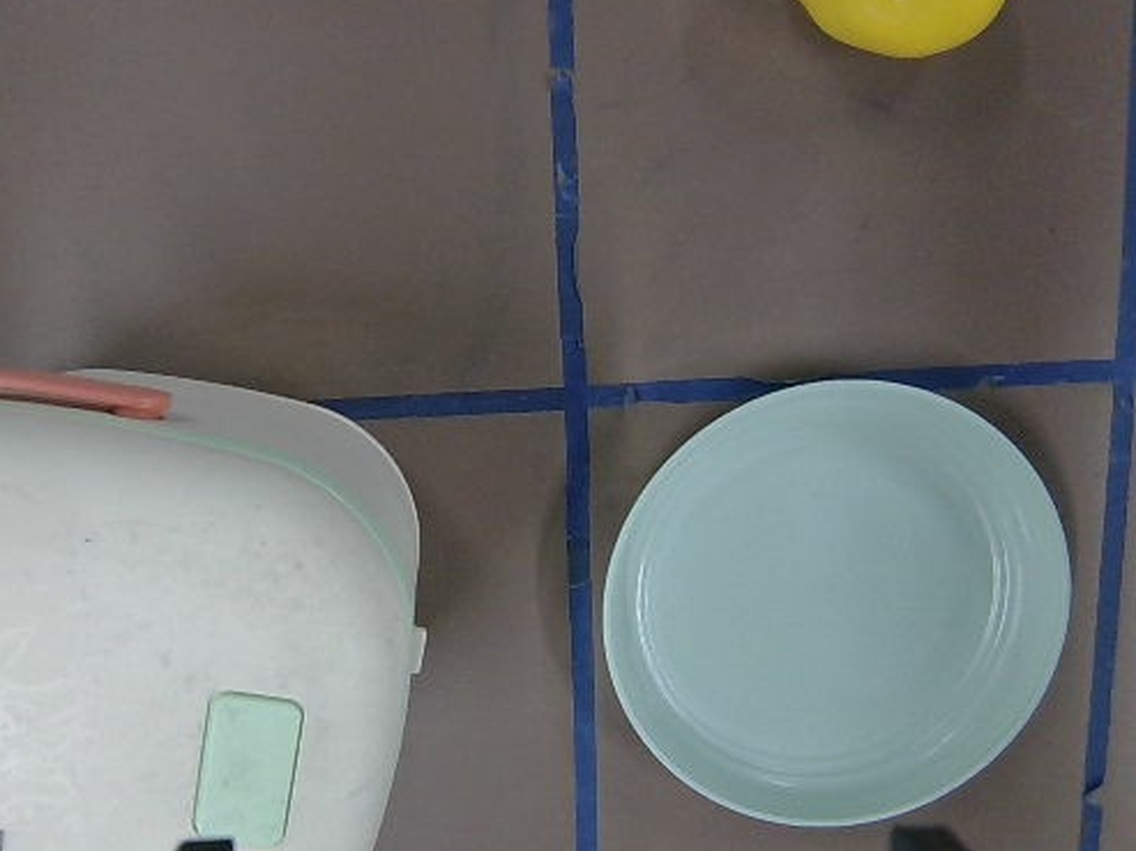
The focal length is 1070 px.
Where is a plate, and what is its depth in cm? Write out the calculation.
Location: (837, 589)
Edges: (604, 603), (1068, 603)
Size in the image = 1068 - 604 = 464 px
Real size ≈ 20.3 cm
Distance from the camera = focal length × real size / size in the image = 1070 × 20.3 / 464 = 46.8 cm
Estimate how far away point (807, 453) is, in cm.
45.7
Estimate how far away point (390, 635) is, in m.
0.304
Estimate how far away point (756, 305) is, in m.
0.454
